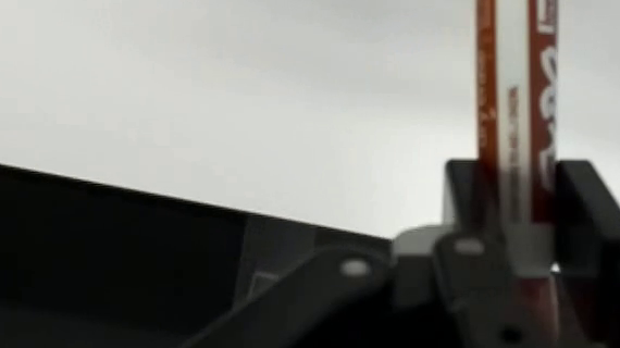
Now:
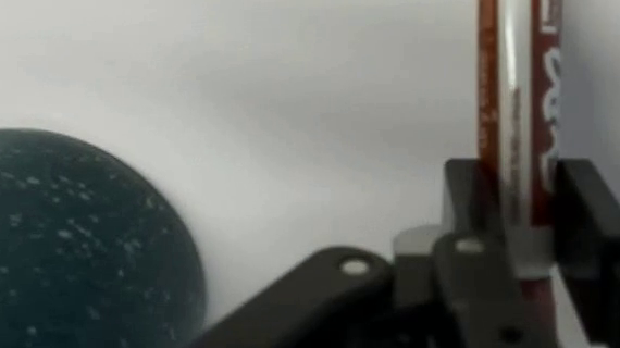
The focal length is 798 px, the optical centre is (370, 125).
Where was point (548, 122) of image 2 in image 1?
moved
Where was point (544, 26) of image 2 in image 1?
moved
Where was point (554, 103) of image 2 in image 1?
moved
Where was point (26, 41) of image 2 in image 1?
out of view
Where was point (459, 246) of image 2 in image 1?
on the gripper
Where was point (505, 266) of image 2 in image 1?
on the gripper
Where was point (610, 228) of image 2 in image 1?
on the gripper
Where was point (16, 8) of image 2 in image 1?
out of view
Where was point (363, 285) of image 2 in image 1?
on the gripper
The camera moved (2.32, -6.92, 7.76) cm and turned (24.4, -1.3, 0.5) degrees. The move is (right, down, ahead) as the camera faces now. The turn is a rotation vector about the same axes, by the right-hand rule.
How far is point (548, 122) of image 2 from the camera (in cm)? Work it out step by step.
Same point in image 1: it moved, so can't triangulate
Depth by eye ≈ 16.4 cm
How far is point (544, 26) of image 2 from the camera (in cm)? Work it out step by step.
Same point in image 1: it moved, so can't triangulate
Depth by eye ≈ 16.1 cm
